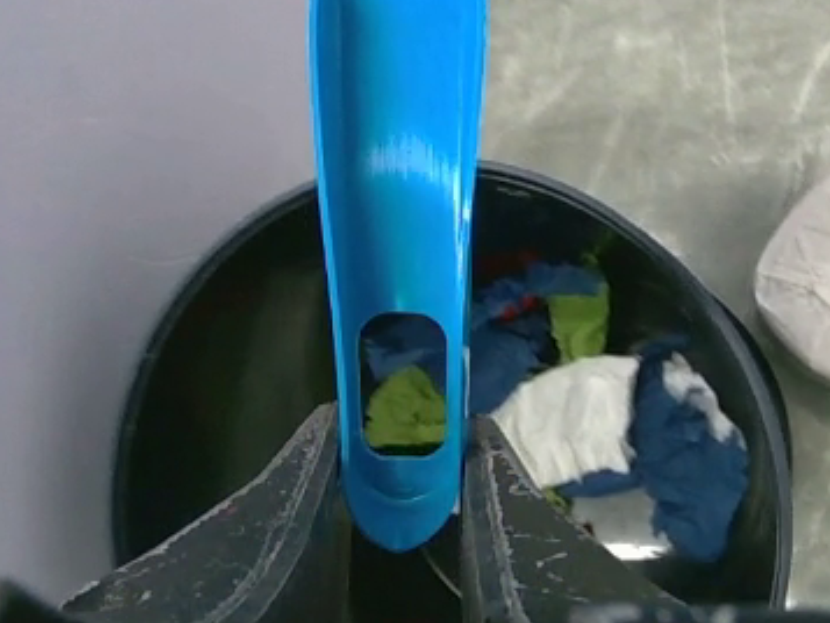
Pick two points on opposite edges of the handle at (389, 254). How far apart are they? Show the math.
True size ≈ 1.8 cm
Opposite edges: (326, 252), (468, 257)
Size in the image = √((468 − 326)² + (257 − 252)²) = 142 px
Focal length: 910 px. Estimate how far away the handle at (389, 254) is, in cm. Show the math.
Distance from the camera = focal length × true size ÷ size in the image = 910 × 1.8 ÷ 142 = 11.5 cm
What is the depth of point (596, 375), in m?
0.458
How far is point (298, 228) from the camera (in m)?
0.318
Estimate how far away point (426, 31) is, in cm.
10.8
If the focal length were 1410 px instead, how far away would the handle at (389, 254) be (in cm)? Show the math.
Distance from the camera = focal length × true size ÷ size in the image = 1410 × 1.8 ÷ 142 = 17.9 cm
